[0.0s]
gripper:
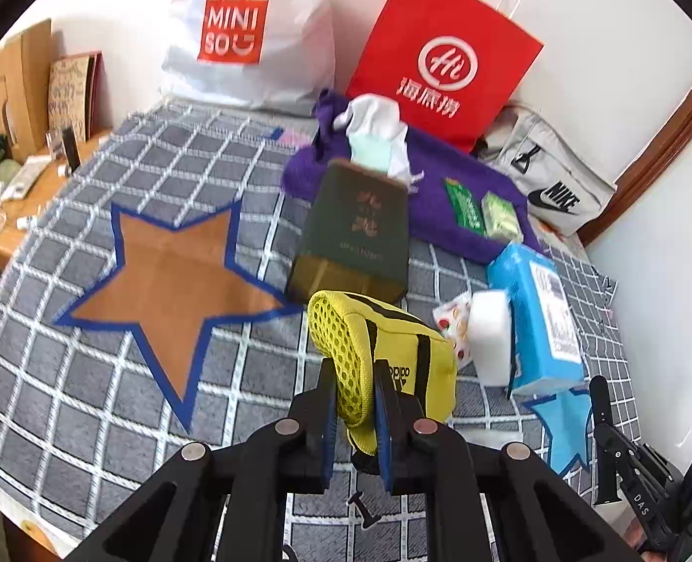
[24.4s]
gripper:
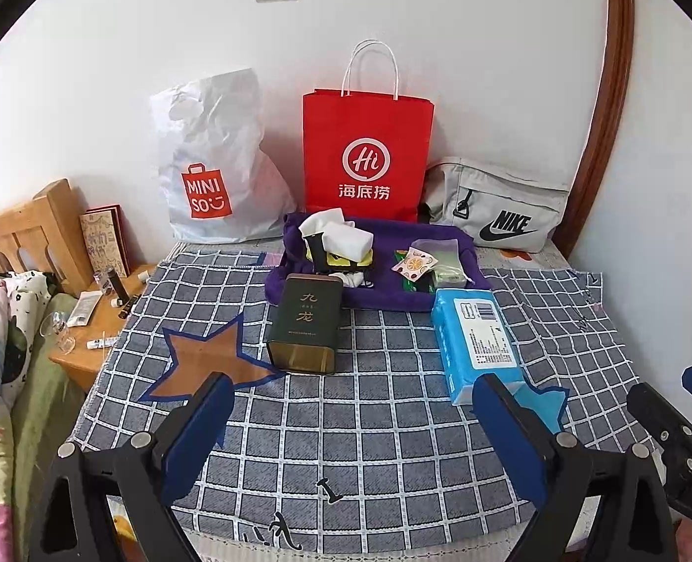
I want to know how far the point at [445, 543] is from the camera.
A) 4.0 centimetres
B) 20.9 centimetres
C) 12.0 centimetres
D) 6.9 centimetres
B) 20.9 centimetres

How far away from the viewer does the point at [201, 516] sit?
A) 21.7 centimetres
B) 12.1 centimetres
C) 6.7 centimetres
A) 21.7 centimetres

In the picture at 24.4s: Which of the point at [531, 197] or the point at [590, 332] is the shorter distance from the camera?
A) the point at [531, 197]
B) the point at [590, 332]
B) the point at [590, 332]

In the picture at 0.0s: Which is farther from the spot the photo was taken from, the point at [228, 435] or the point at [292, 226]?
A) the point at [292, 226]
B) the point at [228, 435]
A) the point at [292, 226]

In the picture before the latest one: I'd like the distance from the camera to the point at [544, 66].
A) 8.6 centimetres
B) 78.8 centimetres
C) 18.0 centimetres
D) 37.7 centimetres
D) 37.7 centimetres

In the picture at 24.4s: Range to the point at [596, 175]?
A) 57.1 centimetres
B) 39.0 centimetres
A) 57.1 centimetres

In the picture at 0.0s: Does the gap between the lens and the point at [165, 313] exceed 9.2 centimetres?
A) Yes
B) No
A) Yes

